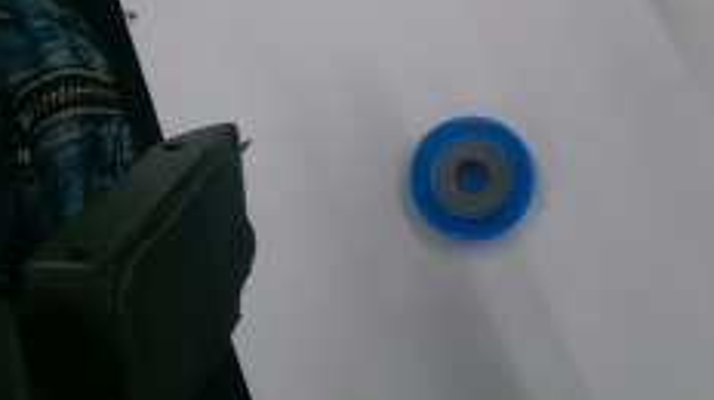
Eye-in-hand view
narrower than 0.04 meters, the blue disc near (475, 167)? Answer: Yes.
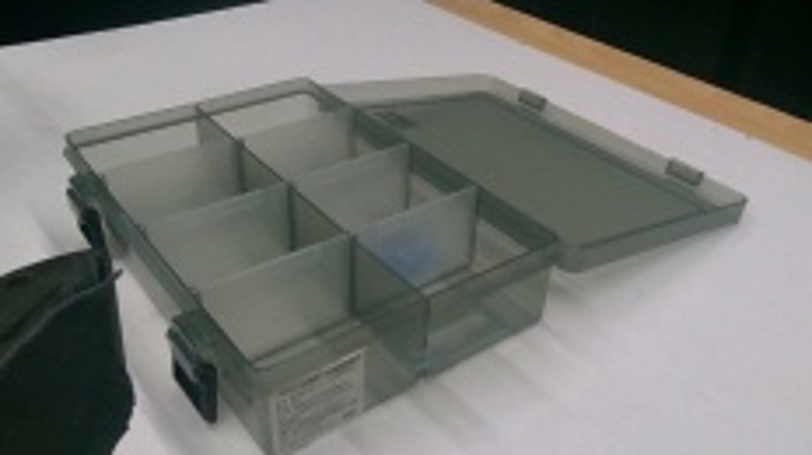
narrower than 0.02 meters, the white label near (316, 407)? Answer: No.
